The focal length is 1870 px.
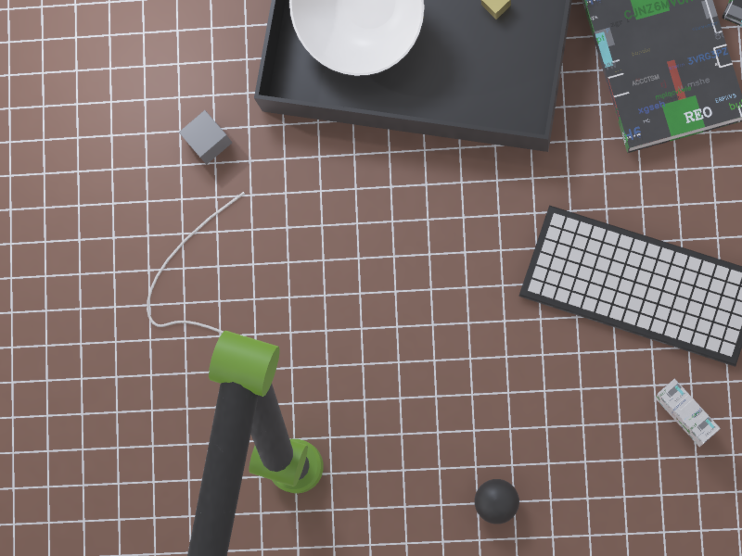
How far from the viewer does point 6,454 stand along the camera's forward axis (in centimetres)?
255.1

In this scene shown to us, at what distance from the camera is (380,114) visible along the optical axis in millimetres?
2497

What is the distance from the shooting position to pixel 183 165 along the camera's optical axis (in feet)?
8.499

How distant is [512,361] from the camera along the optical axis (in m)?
2.504

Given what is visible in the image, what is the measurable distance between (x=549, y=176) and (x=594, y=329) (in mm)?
218

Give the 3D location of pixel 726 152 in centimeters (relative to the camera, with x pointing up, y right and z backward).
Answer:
(17.0, 48.0, -252.0)

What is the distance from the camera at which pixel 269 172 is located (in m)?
2.577

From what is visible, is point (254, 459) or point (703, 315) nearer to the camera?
point (254, 459)

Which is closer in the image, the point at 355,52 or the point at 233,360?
the point at 233,360

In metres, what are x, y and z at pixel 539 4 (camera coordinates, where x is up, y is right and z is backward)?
(0.378, 0.232, -2.574)

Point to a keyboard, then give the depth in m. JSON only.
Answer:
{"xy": [637, 284], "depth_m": 2.487}

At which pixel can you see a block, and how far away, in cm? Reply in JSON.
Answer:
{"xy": [205, 137], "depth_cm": 254.4}

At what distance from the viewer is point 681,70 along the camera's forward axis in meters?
2.513

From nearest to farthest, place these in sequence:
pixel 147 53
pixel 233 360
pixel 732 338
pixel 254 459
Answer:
pixel 233 360 < pixel 254 459 < pixel 732 338 < pixel 147 53

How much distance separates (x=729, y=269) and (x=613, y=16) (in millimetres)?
378

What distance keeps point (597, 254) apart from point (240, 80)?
553 mm

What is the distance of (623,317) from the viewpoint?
2485 mm

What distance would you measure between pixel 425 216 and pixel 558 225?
0.183 meters

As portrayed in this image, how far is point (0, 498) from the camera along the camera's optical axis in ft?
8.340
